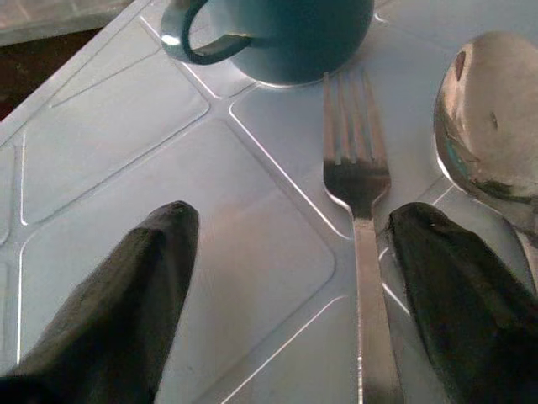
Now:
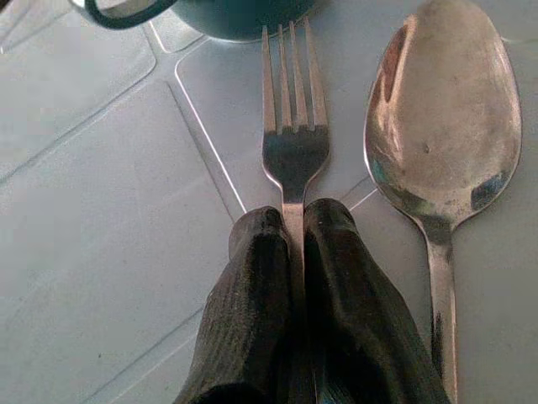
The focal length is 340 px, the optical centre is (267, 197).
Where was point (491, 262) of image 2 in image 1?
out of view
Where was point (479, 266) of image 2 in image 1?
out of view
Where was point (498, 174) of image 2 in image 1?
out of view
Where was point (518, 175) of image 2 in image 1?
out of view
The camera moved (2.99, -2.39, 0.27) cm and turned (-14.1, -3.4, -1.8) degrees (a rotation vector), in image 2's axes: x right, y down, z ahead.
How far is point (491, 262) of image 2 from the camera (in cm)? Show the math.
Same point in image 1: out of view, so can't triangulate
Depth ≈ 9.4 cm
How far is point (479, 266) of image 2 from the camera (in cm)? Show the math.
Same point in image 1: out of view, so can't triangulate
Depth ≈ 9.4 cm
